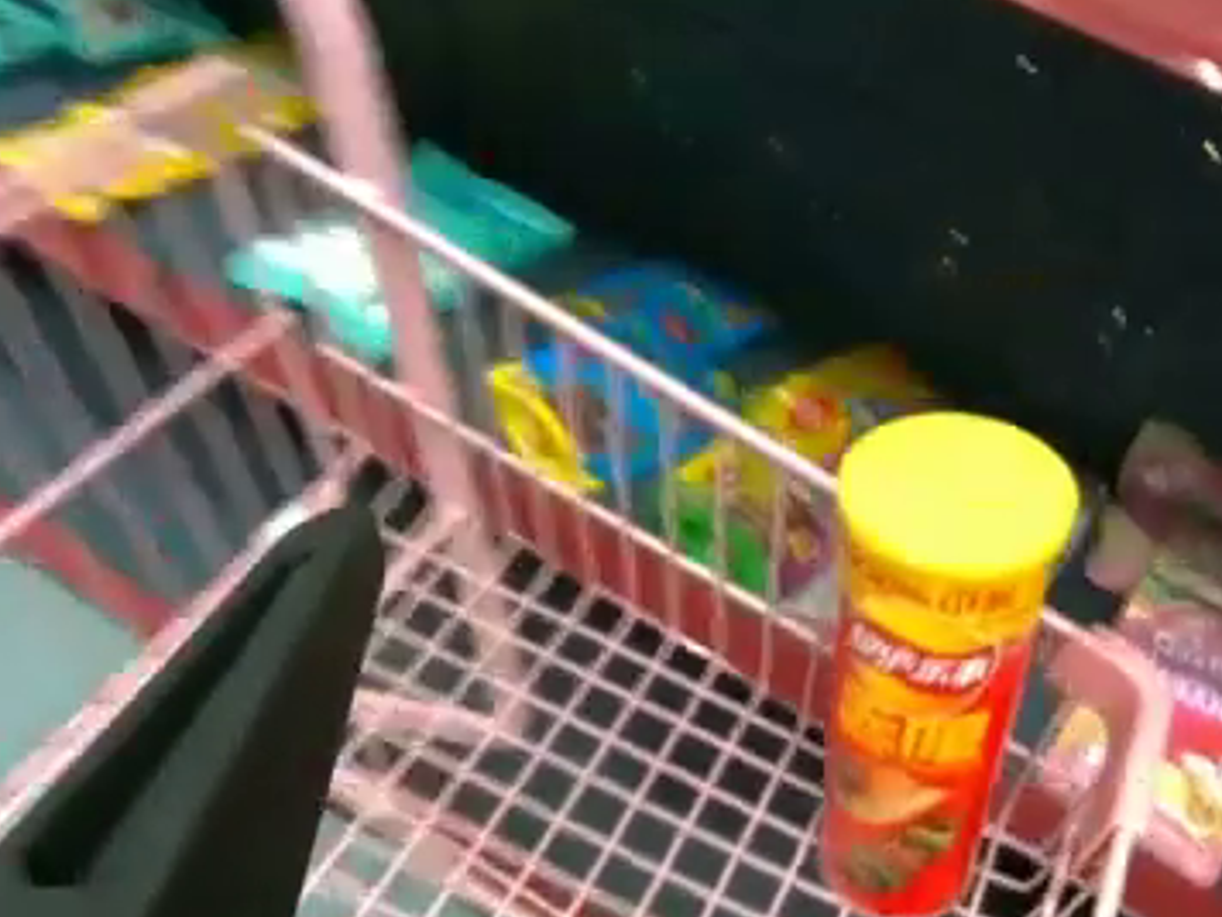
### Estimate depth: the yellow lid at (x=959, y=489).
33.1 centimeters or so.

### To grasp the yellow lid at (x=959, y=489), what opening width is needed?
About 6.9 centimeters.

